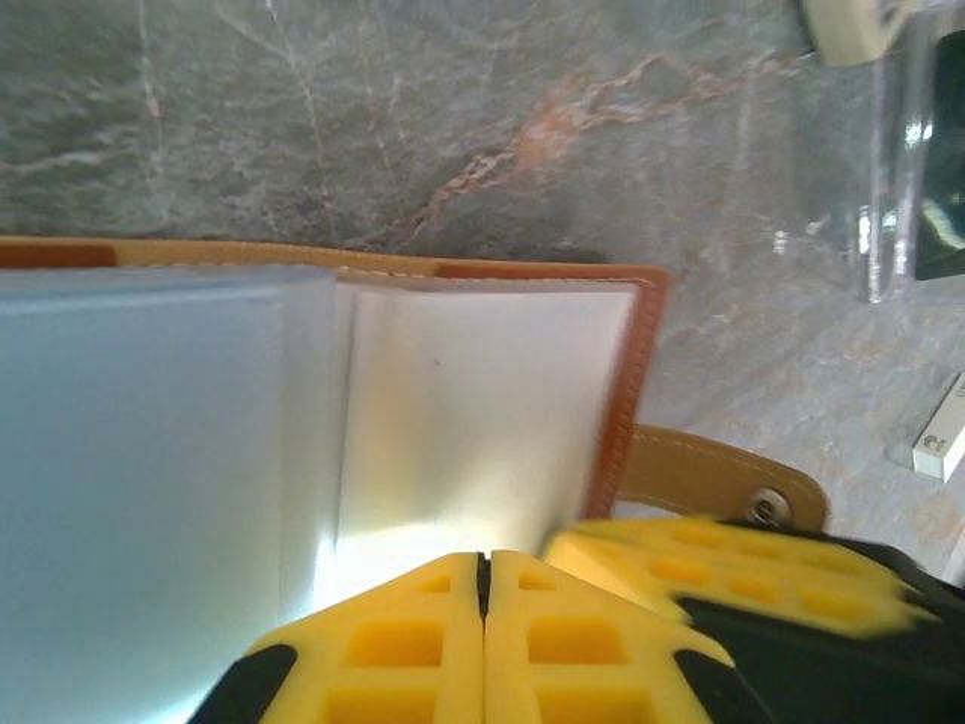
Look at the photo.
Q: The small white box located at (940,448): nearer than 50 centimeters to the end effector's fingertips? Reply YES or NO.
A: YES
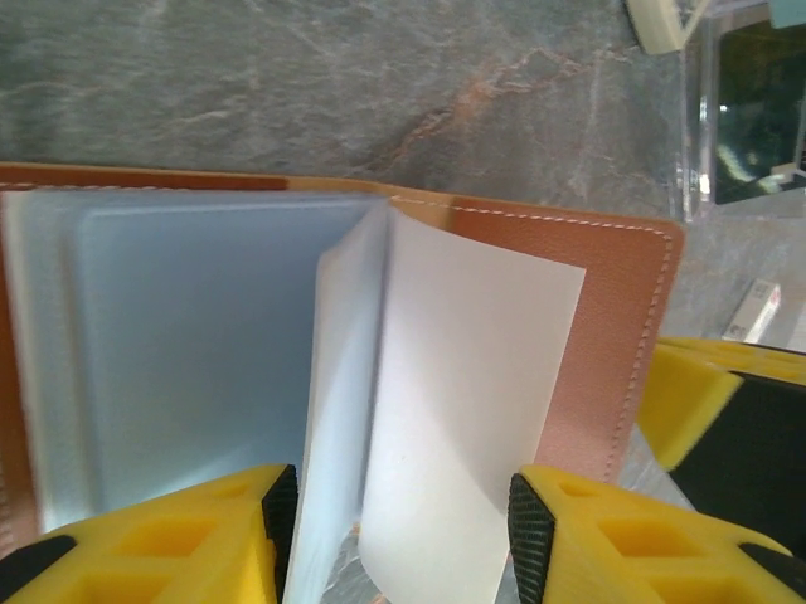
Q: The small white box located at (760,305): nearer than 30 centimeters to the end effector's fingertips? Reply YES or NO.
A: NO
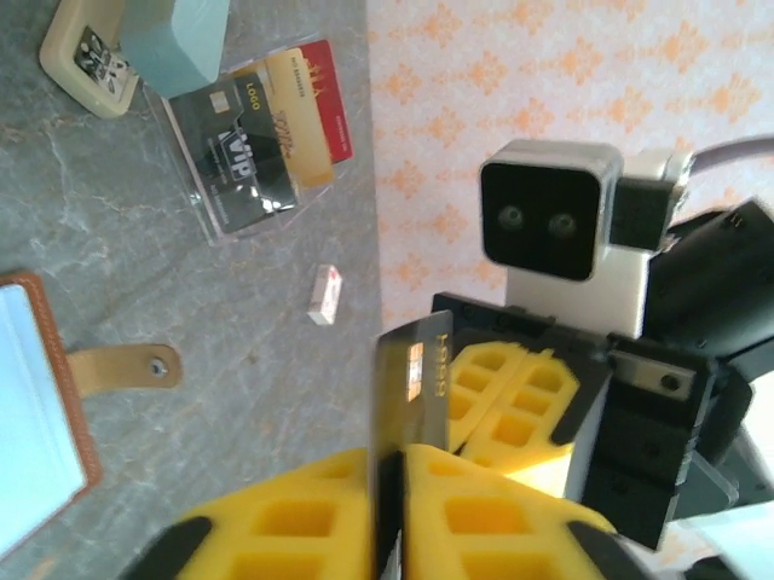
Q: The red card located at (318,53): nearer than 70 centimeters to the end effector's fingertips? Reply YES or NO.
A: YES
